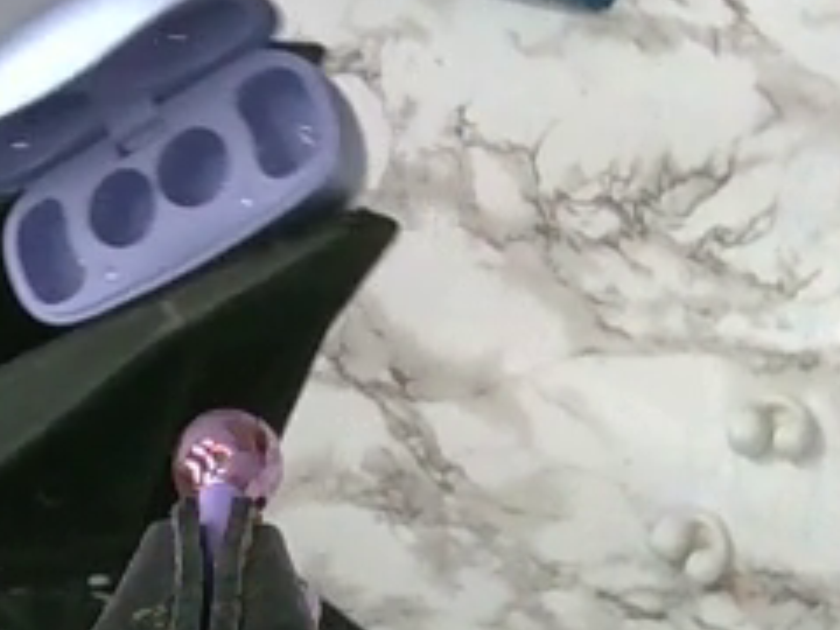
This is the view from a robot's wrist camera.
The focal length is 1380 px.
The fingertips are 12.9in off the work surface.
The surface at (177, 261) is 11.7in above the work surface.
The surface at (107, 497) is 11.1in above the work surface.
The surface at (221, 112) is 11.8in above the work surface.
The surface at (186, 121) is 11.9in above the work surface.
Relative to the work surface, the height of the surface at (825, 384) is 0.0in.
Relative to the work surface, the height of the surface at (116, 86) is 12.4in.
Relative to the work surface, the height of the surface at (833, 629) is 0.0in.
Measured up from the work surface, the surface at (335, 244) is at 11.0in.
